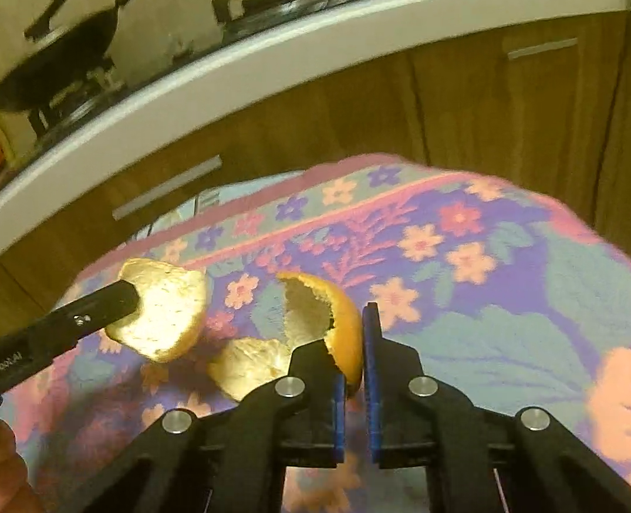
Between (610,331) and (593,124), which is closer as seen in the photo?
(610,331)

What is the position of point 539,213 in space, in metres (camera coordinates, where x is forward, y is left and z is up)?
(0.187, -0.135, 0.025)

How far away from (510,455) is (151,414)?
0.203m

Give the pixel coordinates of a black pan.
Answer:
(57,53)

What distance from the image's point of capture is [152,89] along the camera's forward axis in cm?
32.5

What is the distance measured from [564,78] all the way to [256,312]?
50.9 centimetres

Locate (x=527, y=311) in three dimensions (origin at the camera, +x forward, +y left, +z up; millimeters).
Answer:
(154, -103, -29)

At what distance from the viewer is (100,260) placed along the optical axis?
349 mm

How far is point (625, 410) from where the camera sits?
0.101 meters

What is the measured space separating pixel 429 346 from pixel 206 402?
12.6 centimetres

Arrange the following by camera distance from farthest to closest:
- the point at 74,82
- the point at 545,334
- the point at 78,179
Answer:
1. the point at 74,82
2. the point at 78,179
3. the point at 545,334

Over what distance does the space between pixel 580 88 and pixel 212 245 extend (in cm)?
54.9

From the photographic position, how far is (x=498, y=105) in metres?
0.395

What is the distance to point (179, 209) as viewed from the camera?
13.95 inches

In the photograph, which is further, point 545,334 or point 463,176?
point 463,176

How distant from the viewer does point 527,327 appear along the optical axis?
14.9 cm

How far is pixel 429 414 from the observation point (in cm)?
7.1

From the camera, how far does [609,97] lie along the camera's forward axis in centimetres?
40.8
